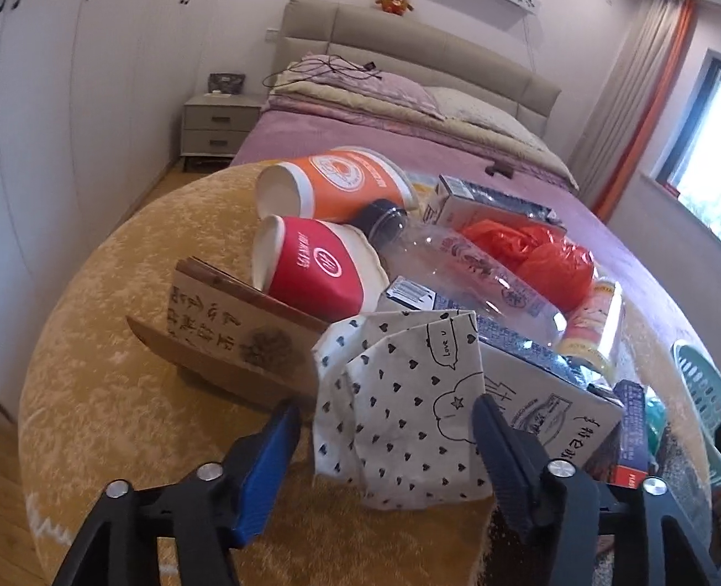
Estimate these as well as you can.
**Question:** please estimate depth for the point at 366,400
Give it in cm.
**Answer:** ~10.9 cm

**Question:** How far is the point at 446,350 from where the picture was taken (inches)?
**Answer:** ~4.4 in

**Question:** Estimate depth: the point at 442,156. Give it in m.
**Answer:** ~1.306 m

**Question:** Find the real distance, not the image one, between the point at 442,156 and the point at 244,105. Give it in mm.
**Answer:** ~1159 mm

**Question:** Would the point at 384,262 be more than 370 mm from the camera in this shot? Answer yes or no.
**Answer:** No

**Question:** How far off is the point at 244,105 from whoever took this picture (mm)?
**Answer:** ~1634 mm

